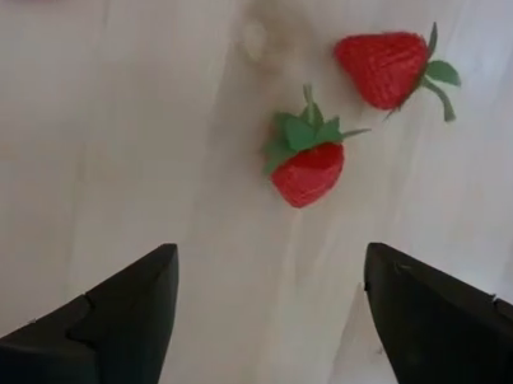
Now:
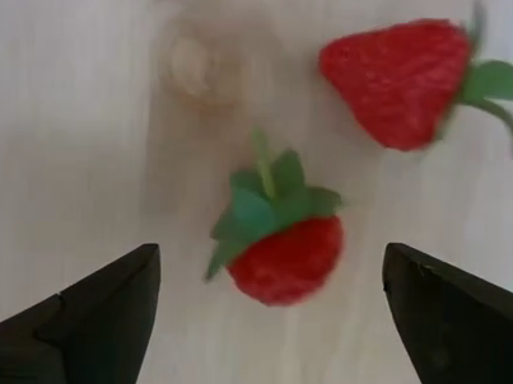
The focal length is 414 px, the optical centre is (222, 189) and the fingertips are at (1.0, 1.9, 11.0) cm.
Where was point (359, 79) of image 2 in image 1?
[362, 61]
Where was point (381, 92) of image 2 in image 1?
[376, 70]
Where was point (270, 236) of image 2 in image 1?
[304, 151]
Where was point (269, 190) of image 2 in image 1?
[311, 120]
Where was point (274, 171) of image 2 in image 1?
[315, 109]
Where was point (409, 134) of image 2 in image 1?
[390, 97]
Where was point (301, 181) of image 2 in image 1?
[322, 121]
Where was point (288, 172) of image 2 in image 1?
[318, 113]
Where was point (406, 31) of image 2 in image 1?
[392, 36]
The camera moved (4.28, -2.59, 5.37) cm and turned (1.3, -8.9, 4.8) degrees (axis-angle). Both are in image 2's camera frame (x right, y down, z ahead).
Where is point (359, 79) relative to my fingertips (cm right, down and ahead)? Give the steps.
In image 1: (362, 61)
Lens distortion: small
Corrected for the turn = (362, 61) rotated by (-1.3, 8.9, -4.8) degrees = (425, 48)
Shift in x = 425 - 359 = 66 px
Pixels from centre = 425 - 222 = 203 px
Depth = (focal length * move right - pixels from centre * move ahead) / shift = (414 * 4.28 - 203 * 5.37) / 66 = (1771.92 - 1090.11) / 66 = 681.81 / 66 = 10.3 cm
Right of the camera = (x - centre x) * depth / focal length = (359 - 222) * 10.3 / 414 = 3.4 cm
Down from the camera = (y - centre y) * depth / focal length = (79 - 189) * 10.3 / 414 = -2.7 cm
Offset = (right, down, depth) - fingertips = (3.4, -2.7, 10.3) - (1.0, 1.9, 11.0) = (2.4, -4.6, -0.7) cm
Between the fingers? no
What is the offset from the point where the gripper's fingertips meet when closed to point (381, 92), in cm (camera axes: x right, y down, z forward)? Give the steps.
In image 1: (376, 70)
Lens distortion: small
Corrected for the turn = (376, 70) rotated by (-1.3, 8.9, -4.8) degrees = (442, 56)
Shift in x = 442 - 381 = 61 px
Pixels from centre = 442 - 222 = 220 px
Depth = (focal length * move right - pixels from centre * move ahead) / shift = (414 * 4.28 - 220 * 5.37) / 61 = (1771.92 - 1181.4) / 61 = 590.52 / 61 = 9.7 cm
Right of the camera = (x - centre x) * depth / focal length = (381 - 222) * 9.7 / 414 = 3.7 cm
Down from the camera = (y - centre y) * depth / focal length = (92 - 189) * 9.7 / 414 = -2.3 cm
Offset = (right, down, depth) - fingertips = (3.7, -2.3, 9.7) - (1.0, 1.9, 11.0) = (2.7, -4.2, -1.3) cm
Between the fingers? no
